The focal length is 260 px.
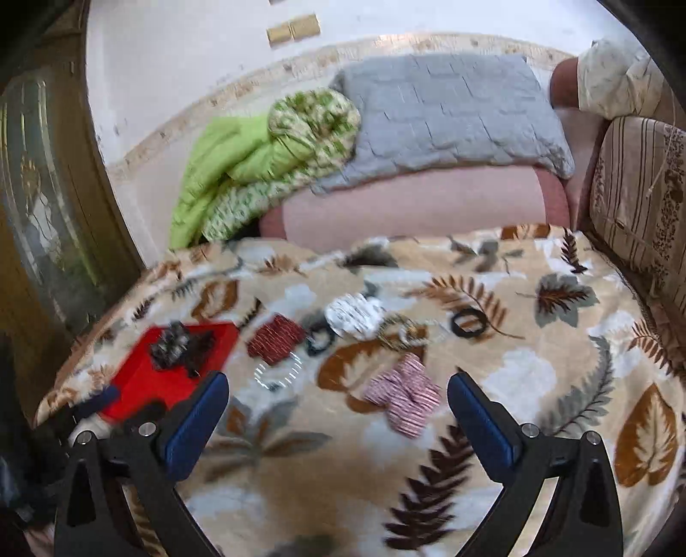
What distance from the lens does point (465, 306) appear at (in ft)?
1.221

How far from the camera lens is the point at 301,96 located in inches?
19.31

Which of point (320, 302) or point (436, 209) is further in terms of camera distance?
point (436, 209)

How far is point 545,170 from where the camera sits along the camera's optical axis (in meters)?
0.440

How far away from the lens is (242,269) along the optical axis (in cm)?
61.4

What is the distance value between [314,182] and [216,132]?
1.460ft

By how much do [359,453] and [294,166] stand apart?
0.583 metres

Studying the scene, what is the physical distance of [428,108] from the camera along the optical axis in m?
0.463

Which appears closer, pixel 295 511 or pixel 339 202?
pixel 295 511

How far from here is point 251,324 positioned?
466 millimetres

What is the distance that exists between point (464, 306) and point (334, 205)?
1.183 ft

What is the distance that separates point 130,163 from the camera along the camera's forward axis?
33.57 inches

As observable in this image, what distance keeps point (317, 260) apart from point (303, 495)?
46.6cm

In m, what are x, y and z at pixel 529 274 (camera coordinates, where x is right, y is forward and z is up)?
(0.349, 0.388, 0.040)

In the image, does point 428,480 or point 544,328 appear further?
point 544,328

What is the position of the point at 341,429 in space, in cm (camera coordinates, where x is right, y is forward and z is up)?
(0.4, 26.5, -14.6)

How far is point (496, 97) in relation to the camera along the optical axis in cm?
40.9
